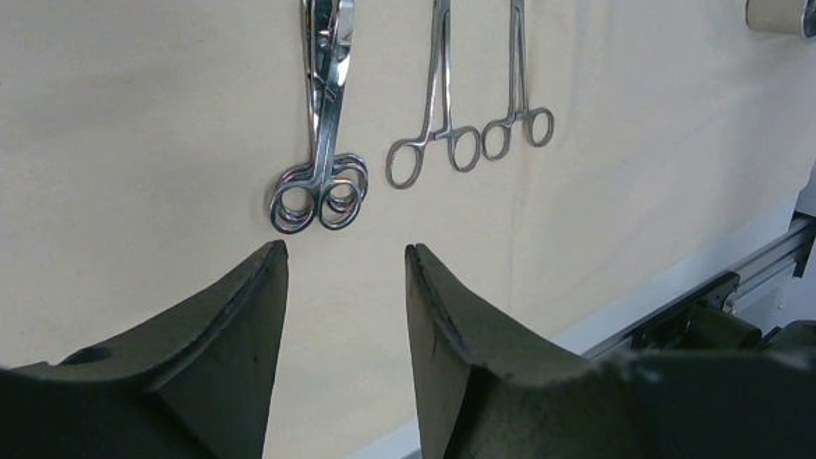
Please say distance from gripper finger tip until the thin silver scissors at pixel column 328, row 29. Report lengths in m. Roughly is fine. about 0.14 m
